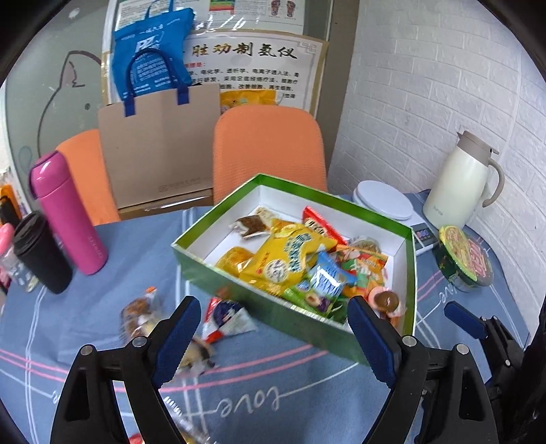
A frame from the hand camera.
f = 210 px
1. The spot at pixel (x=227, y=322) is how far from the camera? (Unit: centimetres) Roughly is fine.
Its depth is about 20 cm.
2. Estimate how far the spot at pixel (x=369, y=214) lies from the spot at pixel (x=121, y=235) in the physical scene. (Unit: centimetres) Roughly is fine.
I'd say 43 cm.
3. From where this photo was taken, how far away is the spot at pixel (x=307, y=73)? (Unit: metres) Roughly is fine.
0.71 m or so.
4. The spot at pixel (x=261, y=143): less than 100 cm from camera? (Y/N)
Y
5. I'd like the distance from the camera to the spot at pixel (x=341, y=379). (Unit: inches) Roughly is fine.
The spot at pixel (x=341, y=379) sits about 7 in away.
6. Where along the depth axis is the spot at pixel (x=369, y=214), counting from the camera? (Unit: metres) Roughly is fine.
Depth: 0.31 m.
